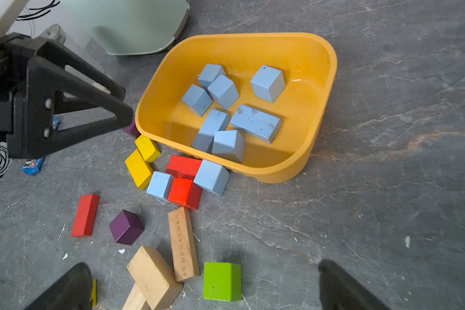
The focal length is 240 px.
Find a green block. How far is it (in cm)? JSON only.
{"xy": [222, 273], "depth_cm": 22.8}
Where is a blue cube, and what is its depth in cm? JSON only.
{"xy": [268, 82], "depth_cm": 29.8}
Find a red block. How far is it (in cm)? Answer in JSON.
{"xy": [82, 231], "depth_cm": 35.8}
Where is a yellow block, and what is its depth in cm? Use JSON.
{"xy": [140, 170], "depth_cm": 36.0}
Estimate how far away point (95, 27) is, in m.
0.479
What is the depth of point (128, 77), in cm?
51.5
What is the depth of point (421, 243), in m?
0.196
